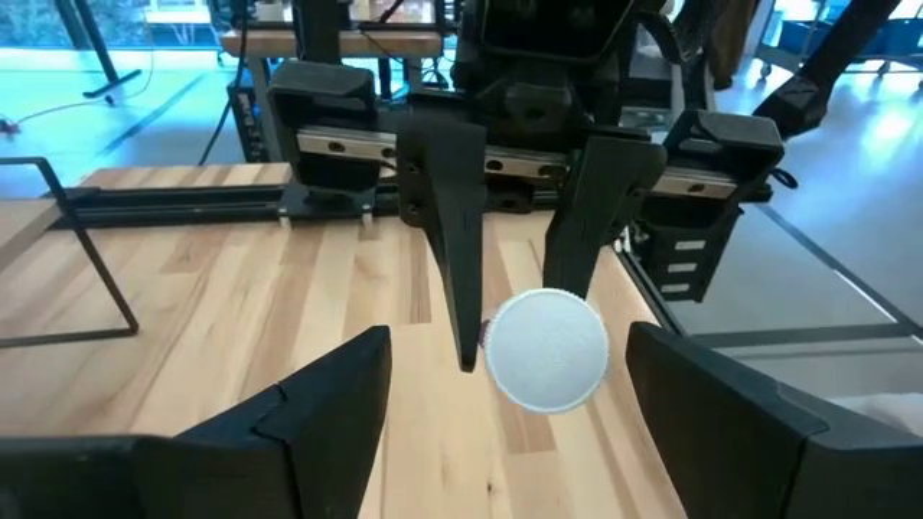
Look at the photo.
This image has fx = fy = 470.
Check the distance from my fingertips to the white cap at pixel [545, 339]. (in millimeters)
10 millimeters.
